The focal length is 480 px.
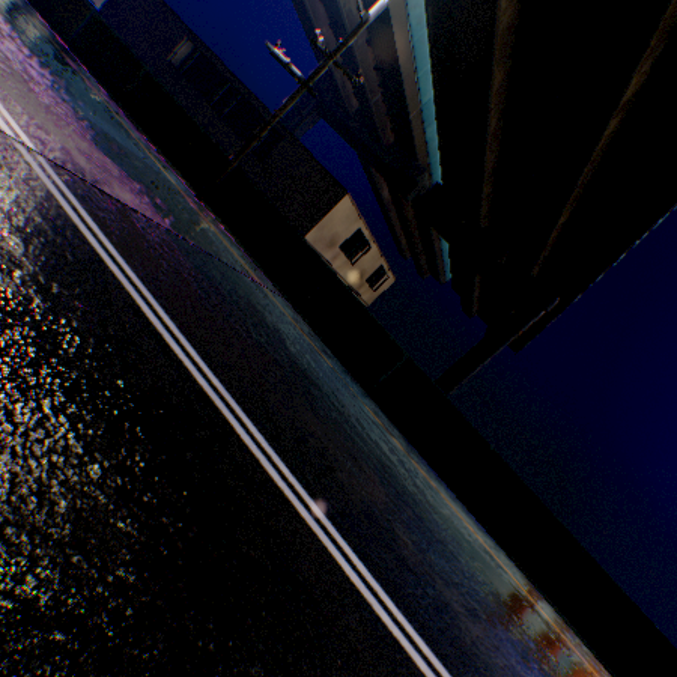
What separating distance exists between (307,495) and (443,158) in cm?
4643

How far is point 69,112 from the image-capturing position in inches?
325

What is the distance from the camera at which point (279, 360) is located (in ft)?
22.7

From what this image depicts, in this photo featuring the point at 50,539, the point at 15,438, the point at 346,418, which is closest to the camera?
the point at 50,539

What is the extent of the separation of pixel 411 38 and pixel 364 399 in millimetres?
31898

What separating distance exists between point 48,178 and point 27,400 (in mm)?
3554

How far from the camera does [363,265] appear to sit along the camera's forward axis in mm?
32321

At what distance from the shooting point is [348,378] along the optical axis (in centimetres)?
1088

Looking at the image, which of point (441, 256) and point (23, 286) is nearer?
point (23, 286)

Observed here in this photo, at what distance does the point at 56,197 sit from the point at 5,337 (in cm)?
272

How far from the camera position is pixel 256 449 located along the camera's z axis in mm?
3967

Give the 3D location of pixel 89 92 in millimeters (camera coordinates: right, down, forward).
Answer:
(-5843, -5700, 11783)

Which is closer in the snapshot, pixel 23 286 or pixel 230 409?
pixel 23 286

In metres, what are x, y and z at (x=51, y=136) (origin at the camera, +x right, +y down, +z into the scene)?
(-3.59, -2.50, 6.24)

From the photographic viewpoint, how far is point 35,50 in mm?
10088

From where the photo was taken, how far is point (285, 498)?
3684 millimetres

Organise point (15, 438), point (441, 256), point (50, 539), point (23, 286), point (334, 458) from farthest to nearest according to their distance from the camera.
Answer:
point (441, 256), point (334, 458), point (23, 286), point (15, 438), point (50, 539)

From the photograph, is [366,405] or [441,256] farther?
[441,256]

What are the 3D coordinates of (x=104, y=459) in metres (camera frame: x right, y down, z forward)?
(-1.19, 0.62, 2.40)

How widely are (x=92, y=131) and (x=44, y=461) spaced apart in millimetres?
8161

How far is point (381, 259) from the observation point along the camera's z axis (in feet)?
111

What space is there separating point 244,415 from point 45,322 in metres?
1.84

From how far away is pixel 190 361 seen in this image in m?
4.26
